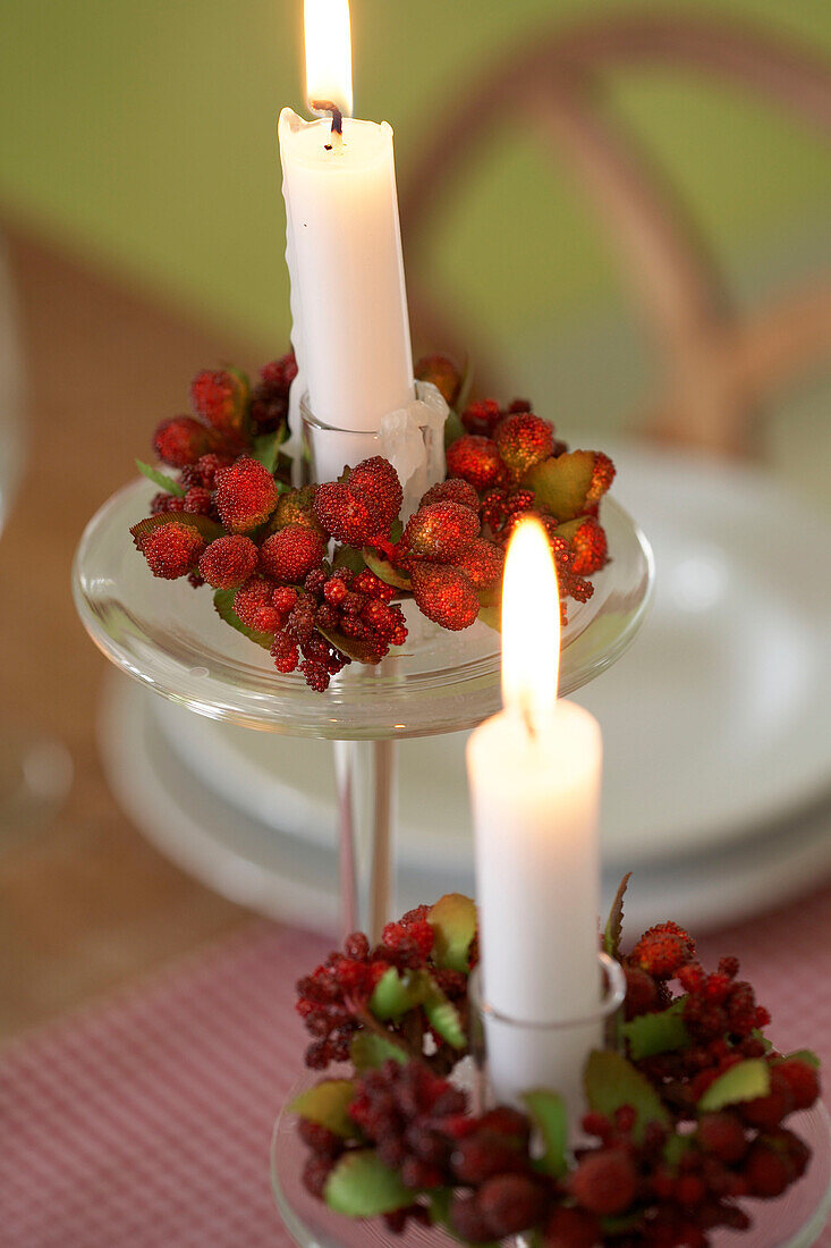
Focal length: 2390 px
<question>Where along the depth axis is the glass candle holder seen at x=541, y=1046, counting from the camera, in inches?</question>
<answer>It's 16.1 in away.</answer>
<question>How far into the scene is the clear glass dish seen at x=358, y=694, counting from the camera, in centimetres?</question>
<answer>Close to 46.6 cm.</answer>
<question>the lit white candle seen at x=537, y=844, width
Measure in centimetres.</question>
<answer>Around 1.9 cm across.</answer>
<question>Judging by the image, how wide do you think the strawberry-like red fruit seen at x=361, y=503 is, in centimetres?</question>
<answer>1.3 cm wide.</answer>
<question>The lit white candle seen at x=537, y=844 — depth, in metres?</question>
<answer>Its depth is about 0.385 m.</answer>
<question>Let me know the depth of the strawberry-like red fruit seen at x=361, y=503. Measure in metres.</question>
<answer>Roughly 0.456 m from the viewpoint.</answer>
